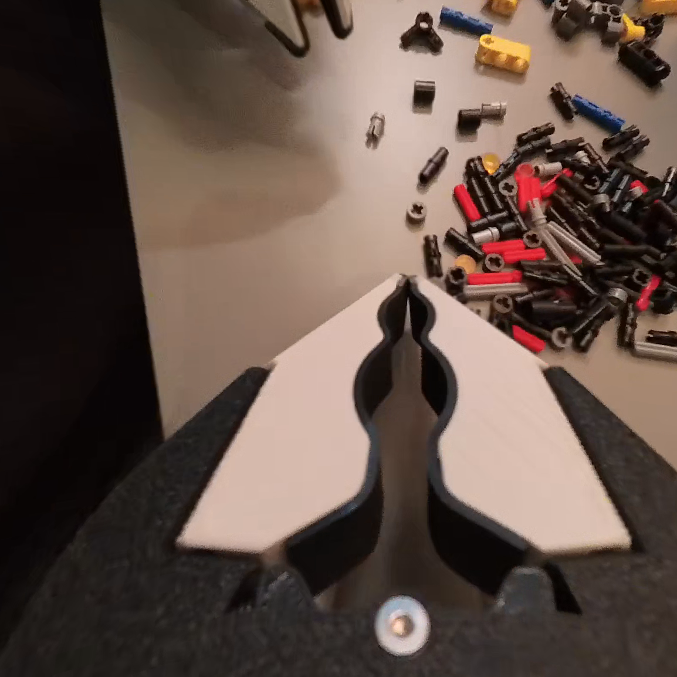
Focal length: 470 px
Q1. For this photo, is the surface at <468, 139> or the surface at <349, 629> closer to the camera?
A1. the surface at <349, 629>

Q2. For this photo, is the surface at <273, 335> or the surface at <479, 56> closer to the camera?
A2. the surface at <273, 335>

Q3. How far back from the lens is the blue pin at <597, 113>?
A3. 18.0cm

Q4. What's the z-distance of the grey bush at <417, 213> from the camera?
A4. 17.4cm

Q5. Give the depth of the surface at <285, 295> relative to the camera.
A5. 16.7cm

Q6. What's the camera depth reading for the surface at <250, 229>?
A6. 17.5cm

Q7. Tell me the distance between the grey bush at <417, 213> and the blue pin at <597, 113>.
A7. 9.1cm

